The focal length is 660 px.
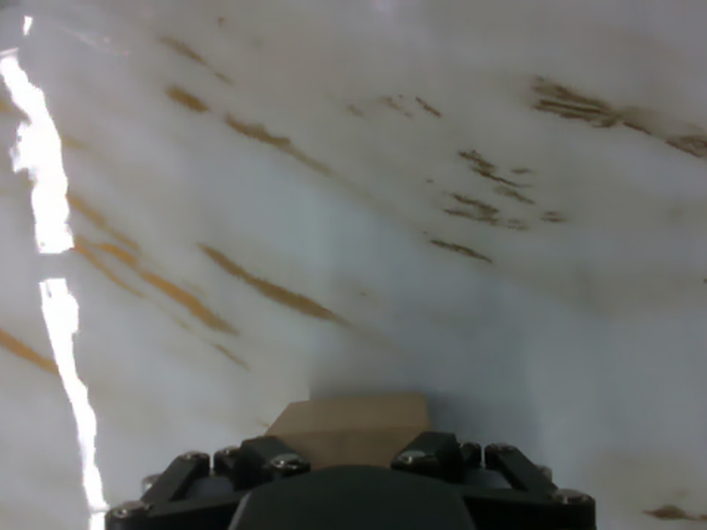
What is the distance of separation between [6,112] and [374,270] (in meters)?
0.18

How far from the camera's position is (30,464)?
317 mm

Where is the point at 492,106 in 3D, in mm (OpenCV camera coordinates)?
(60, -68, 284)

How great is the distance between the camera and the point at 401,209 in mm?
291

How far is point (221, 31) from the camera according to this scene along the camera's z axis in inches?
11.57

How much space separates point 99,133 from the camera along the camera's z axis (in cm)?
30.3

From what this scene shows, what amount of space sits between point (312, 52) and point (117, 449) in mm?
202

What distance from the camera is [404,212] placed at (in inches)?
11.46

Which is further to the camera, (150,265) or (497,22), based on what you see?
(150,265)

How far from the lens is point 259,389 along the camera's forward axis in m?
0.30

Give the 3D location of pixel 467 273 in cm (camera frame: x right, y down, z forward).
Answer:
(5.0, 0.4, 29.0)

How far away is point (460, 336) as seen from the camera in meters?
0.29

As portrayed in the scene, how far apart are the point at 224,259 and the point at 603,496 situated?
197 mm

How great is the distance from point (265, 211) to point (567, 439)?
16.6cm

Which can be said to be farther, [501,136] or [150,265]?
[150,265]

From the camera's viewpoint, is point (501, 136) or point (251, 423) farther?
point (251, 423)

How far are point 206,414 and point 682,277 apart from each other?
0.713 feet

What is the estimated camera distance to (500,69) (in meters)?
0.28

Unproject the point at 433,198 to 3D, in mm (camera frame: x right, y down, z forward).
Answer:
(35, -29, 289)

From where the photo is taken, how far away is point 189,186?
301mm

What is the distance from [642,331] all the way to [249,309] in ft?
0.56
